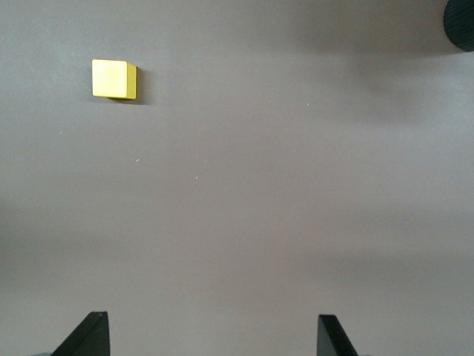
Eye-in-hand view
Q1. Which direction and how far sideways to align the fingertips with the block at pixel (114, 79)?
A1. Something like 6.5 in left.

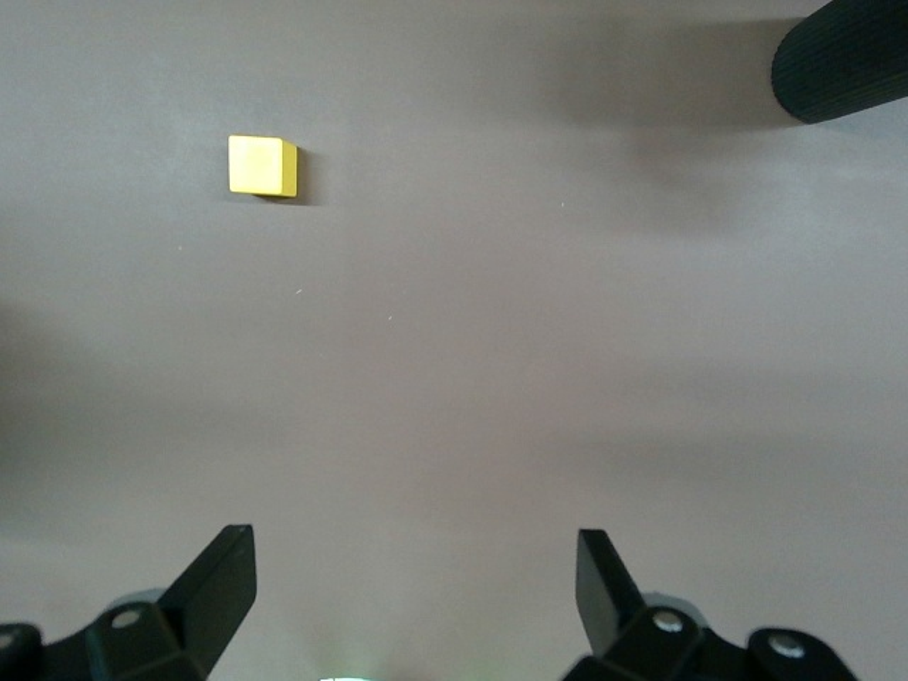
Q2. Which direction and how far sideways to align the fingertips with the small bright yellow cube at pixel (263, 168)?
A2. Something like 6.5 in left.

